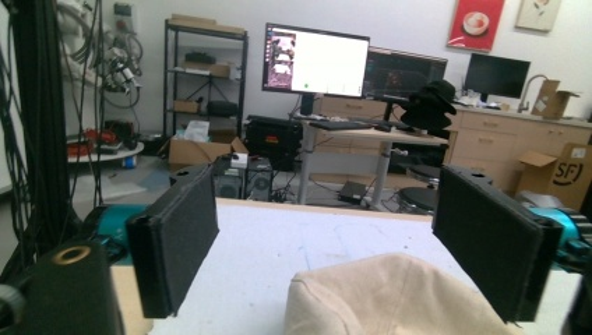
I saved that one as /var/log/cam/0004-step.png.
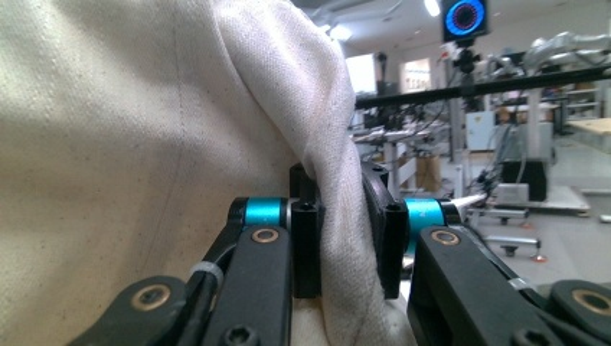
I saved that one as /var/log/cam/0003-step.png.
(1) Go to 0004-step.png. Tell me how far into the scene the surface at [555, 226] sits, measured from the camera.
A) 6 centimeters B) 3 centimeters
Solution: A) 6 centimeters
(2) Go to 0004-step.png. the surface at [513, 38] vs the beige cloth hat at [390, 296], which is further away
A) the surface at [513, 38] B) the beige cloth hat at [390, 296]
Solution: A) the surface at [513, 38]
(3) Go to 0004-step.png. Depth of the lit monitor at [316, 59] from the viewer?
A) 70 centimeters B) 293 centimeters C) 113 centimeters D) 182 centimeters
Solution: D) 182 centimeters
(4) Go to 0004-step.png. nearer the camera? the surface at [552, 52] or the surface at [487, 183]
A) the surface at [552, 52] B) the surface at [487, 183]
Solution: B) the surface at [487, 183]
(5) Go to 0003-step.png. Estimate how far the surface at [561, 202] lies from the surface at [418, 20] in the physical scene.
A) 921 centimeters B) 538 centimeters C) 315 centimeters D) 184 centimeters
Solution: C) 315 centimeters
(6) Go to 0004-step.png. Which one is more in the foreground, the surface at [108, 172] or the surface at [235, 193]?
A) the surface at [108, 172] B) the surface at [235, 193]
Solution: B) the surface at [235, 193]
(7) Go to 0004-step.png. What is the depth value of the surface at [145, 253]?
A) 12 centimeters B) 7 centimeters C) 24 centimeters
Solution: B) 7 centimeters
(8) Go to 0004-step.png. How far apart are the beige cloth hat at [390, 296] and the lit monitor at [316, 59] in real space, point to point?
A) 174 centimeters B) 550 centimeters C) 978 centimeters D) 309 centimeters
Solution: A) 174 centimeters
